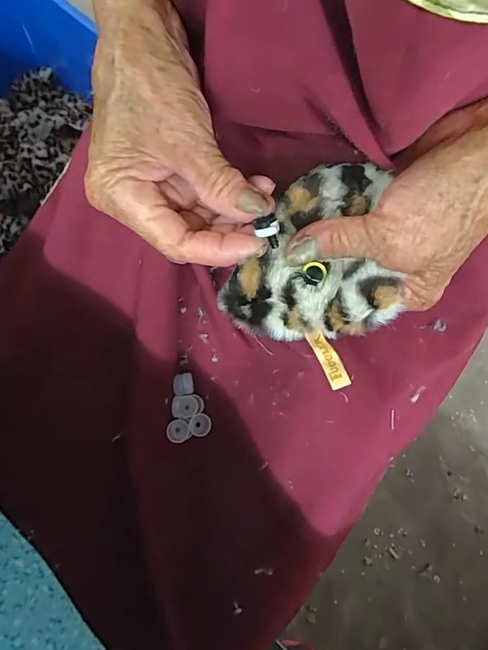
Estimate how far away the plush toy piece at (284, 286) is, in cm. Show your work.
Opposite edges: (218, 292), (402, 292)
Physical size ≈ 9.9 cm
Size in pixels = 402 - 218 = 184 px
Focal length ≈ 420 px
Distance = focal length * physical size / size in pixels = 420 * 9.9 / 184 = 22.6 cm
